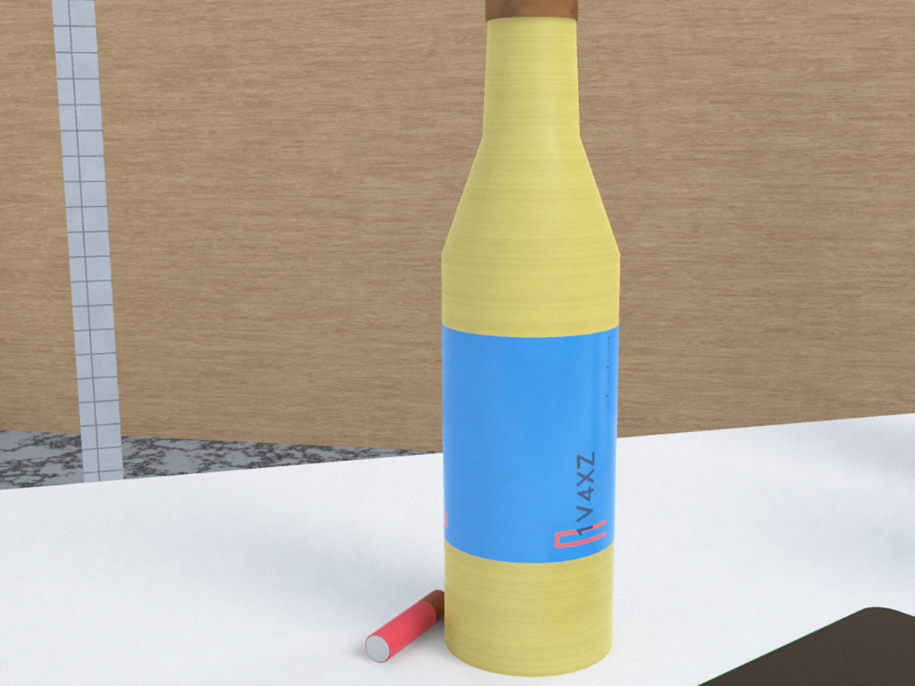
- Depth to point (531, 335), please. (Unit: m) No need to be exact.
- 0.4 meters.
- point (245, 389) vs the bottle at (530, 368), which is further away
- Point (245, 389).
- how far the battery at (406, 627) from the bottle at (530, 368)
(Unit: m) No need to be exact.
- 0.1 meters.
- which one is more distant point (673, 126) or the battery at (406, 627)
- Point (673, 126).
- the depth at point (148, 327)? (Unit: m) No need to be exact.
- 3.6 meters.
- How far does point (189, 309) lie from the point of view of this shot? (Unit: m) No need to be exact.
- 3.6 meters.
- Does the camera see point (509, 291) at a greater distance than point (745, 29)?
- Nope.
